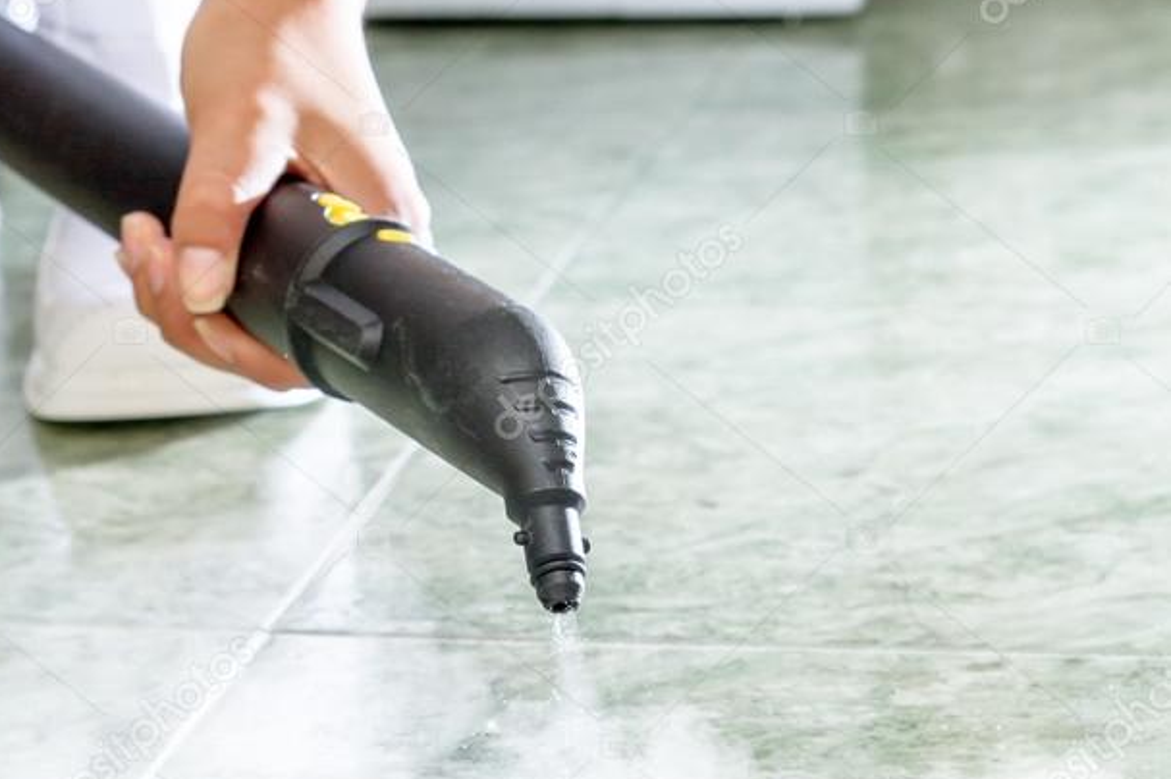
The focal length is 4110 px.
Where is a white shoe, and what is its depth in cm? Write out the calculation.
Location: (116, 346)
Endpoints: (37, 290), (290, 407)
Size in pixels = sqrt((290 - 37)^2 + (407 - 290)^2) = 279 px
Real size ≈ 12.0 cm
Depth = focal length * real size / size in pixels = 4110 * 12.0 / 279 = 176.8 cm
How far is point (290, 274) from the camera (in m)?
1.46
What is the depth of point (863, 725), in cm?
142.0
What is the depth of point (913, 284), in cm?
191.9
